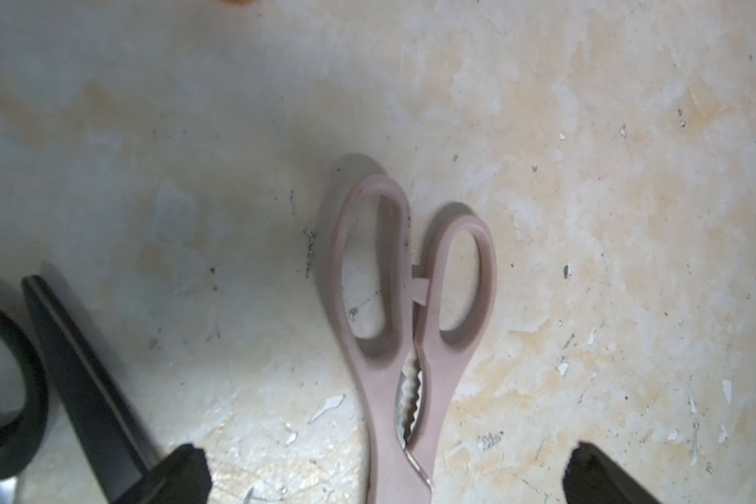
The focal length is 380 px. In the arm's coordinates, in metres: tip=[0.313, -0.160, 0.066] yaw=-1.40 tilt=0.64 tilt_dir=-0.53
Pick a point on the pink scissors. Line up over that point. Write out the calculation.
Pink scissors: pixel (414, 317)
Going straight down, the gripper lands at: (336, 391)
Error right in the image ≈ 0.032 m
Error up in the image ≈ 0.024 m
Image right, in the arm's axes = (cos(yaw), sin(yaw)) = (cos(-1.40), sin(-1.40)) = (0.170, -0.985)
Image up, in the arm's axes = (-sin(yaw), cos(yaw)) = (0.985, 0.170)
Move = error right * image right + error up * image up = 0.032 * (0.170, -0.985) + 0.024 * (0.985, 0.170) = (0.029, -0.027) m
New position = tip + move = (0.313, -0.160) + (0.029, -0.027) = (0.342, -0.187) m
Length of the move = sqrt(0.029^2 + (-0.027)^2) = 0.040 m
Lined up already (within 0.02 m)? 0.040 >= 0.02, so no
